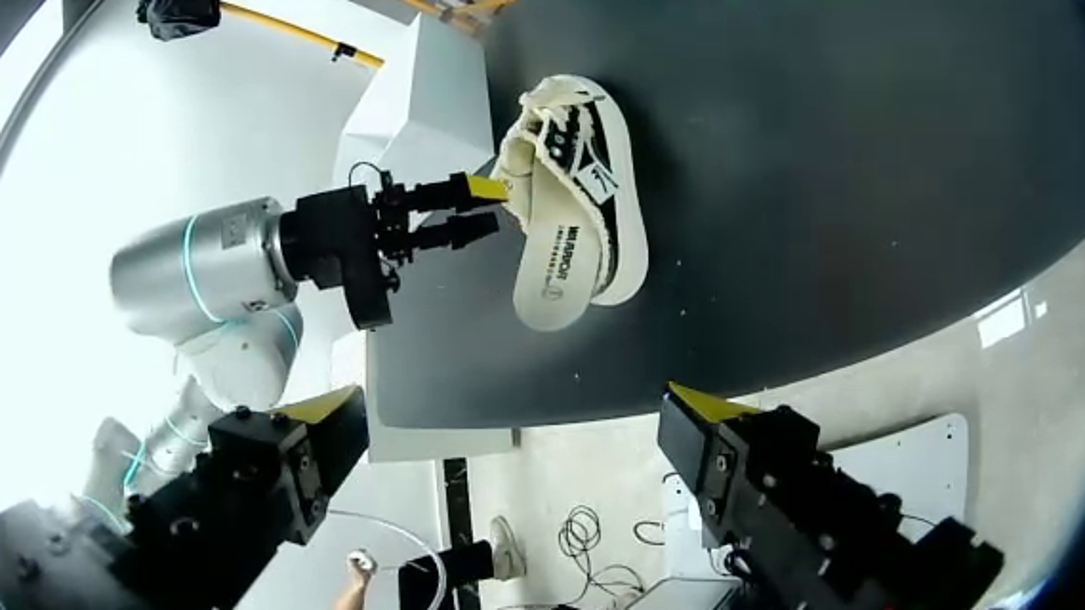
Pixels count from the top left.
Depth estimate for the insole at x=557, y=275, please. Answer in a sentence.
The camera is 31.7 centimetres from the insole at x=557, y=275.

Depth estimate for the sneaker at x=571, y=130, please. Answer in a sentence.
The camera is 33.2 centimetres from the sneaker at x=571, y=130.

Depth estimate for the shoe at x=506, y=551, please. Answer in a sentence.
The camera is 124.0 centimetres from the shoe at x=506, y=551.

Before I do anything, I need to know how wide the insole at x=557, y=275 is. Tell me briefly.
Looks like 6.0 centimetres.

